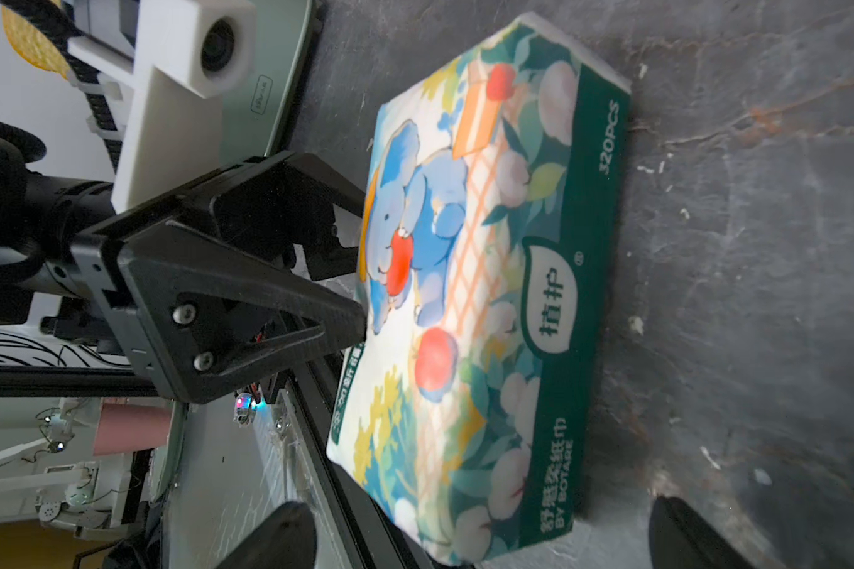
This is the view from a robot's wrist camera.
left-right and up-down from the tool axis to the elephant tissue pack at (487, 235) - Right by 0.1 cm, up by 4.7 cm.
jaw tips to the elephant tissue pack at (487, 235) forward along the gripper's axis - 4.3 cm.
